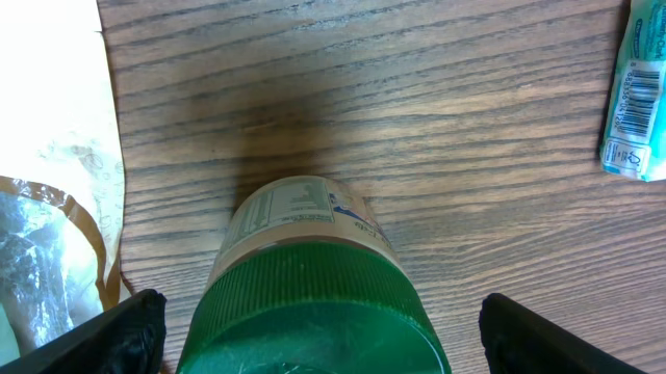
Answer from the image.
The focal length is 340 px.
Q: If this photo were turned upside down, which would then appear lower in it: the green ribbed lid or the teal packet at 635,141?
A: The teal packet.
Q: If I flick the teal packet at 635,141 sideways toward whichever left-or-right border of the image is closest, does it go right or left?
A: Right.
Q: When rendering a z-buffer whose values increase with distance from the camera, which has the larger value, the teal packet at 635,141 or the green ribbed lid?
A: The teal packet.
Q: In standard image coordinates, where y grows downward, which of the teal packet at 635,141 or the green ribbed lid has the smaller y value?
A: The teal packet.
Q: If the teal packet at 635,141 slid steadily leftward across the picture while the green ribbed lid stayed put, would their side-to-side gap shrink at first?
A: Yes.
Q: Suppose one were moved onto the camera's line of sight to the other, both keeping their distances. Which of the teal packet at 635,141 or the green ribbed lid would do the blocking?
A: The green ribbed lid.
